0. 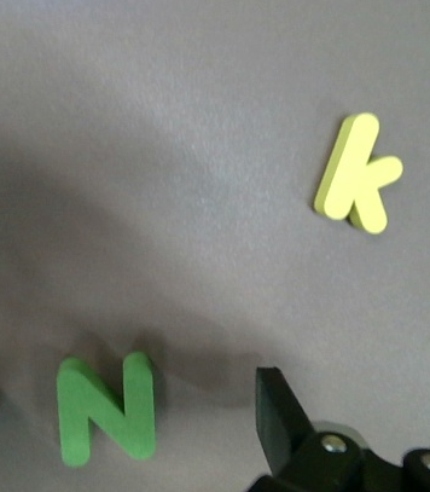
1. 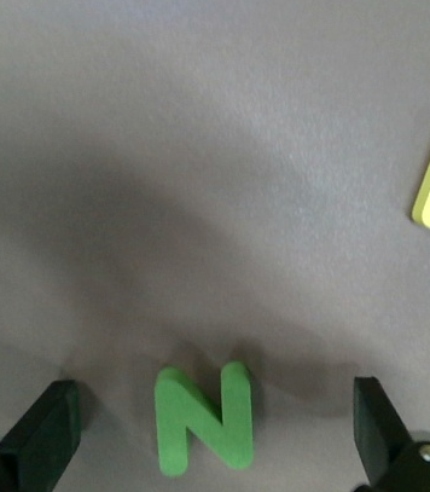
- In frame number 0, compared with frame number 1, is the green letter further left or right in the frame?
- Left
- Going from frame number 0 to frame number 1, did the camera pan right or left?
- Left
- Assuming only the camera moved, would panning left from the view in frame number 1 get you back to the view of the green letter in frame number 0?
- No
